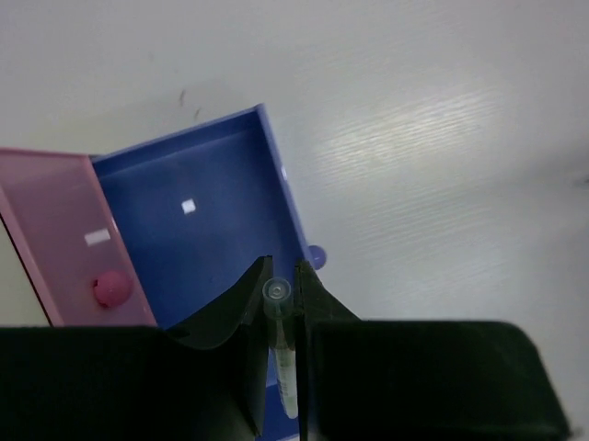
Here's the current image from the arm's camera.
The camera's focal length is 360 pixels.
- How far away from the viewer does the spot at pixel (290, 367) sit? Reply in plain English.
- From the lens, the spot at pixel (290, 367) is about 0.132 m away.
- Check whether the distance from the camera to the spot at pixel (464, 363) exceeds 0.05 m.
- nope
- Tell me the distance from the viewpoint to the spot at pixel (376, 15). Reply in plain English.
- In camera coordinates, the spot at pixel (376, 15) has a depth of 0.283 m.
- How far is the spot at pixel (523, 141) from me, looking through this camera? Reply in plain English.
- The distance from the camera to the spot at pixel (523, 141) is 0.302 m.
